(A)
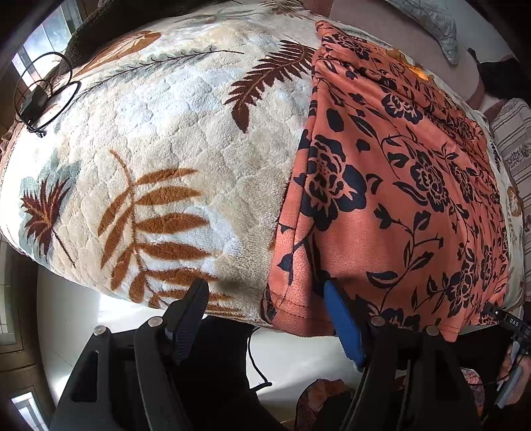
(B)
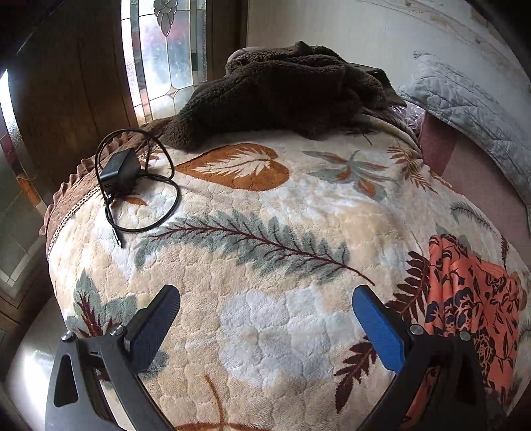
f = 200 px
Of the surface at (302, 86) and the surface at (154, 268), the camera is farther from the surface at (302, 86).
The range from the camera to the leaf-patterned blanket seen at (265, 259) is 0.194m.
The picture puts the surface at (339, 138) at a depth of 0.367m.
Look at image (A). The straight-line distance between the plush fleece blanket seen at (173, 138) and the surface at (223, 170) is 0.052m.
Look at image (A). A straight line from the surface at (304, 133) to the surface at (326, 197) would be 0.054m long.
